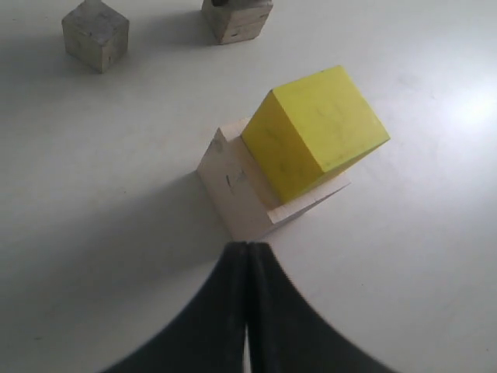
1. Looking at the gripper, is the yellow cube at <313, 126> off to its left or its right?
right
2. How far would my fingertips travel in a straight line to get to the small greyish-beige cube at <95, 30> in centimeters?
28.4 cm
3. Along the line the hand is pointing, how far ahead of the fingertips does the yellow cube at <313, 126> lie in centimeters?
12.3 cm
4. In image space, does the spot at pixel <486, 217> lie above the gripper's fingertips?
yes
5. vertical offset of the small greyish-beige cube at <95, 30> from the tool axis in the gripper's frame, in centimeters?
6.7 cm up
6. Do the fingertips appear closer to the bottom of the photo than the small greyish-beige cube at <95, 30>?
yes
